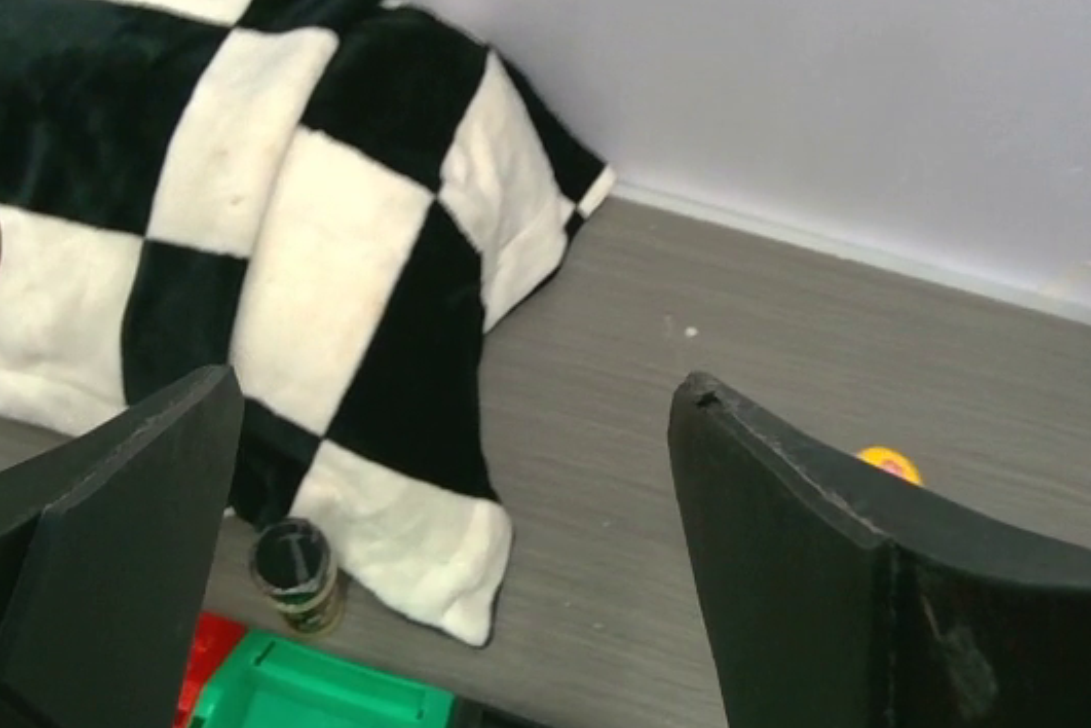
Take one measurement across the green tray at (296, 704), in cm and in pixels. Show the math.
Actual span ~ 13.1 cm
Edge pixels: (200, 697), (450, 697)
Span in pixels = 450 - 200 = 250 px
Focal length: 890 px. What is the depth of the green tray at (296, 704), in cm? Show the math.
Distance = focal length * actual span / span in pixels = 890 * 13.1 / 250 = 46.6 cm
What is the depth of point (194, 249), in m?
0.461
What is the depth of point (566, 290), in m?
0.670
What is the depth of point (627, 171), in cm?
73.3
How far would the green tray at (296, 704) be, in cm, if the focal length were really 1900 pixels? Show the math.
Distance = focal length * actual span / span in pixels = 1900 * 13.1 / 250 = 99.6 cm
